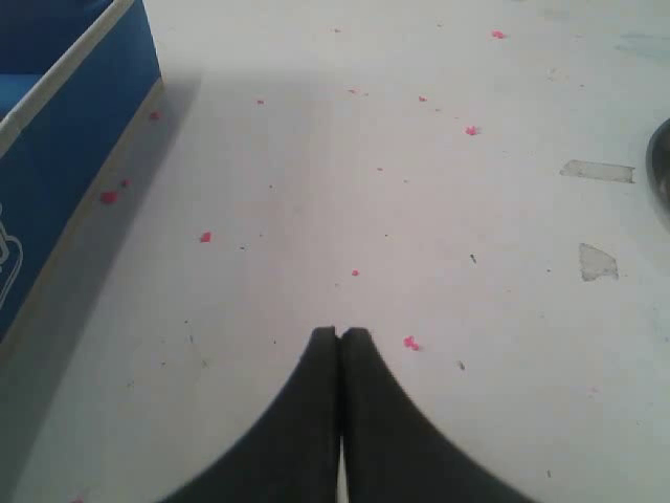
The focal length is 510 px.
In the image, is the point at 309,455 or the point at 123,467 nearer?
the point at 309,455

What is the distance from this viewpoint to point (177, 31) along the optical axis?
1.731ft

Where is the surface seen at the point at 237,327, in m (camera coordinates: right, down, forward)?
(-0.051, 0.053, 0.274)

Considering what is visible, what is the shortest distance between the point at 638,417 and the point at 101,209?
1.063 ft

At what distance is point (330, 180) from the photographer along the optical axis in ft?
1.190

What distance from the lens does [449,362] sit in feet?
0.861

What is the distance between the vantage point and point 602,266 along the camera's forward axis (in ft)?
1.018

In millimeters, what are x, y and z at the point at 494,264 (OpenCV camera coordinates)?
(97, 22, 310)

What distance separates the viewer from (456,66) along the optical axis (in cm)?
48.6

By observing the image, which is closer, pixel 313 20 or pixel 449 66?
pixel 449 66

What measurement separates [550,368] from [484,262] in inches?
2.86

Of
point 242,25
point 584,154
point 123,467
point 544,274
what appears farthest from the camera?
point 242,25

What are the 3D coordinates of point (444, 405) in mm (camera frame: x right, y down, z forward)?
(53, 84, 246)

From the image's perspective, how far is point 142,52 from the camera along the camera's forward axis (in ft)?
1.324

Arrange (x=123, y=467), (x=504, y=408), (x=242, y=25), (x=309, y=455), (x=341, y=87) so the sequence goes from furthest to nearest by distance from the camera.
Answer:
(x=242, y=25) → (x=341, y=87) → (x=504, y=408) → (x=123, y=467) → (x=309, y=455)

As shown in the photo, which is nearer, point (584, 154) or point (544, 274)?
point (544, 274)

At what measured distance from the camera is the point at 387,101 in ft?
1.444

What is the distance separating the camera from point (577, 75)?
0.475 metres

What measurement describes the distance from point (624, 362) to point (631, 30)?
0.427m

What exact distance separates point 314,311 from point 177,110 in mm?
232

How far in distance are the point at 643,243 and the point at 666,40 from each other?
1.062 ft

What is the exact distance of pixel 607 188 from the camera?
0.363 metres

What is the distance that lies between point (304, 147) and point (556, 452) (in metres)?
0.258
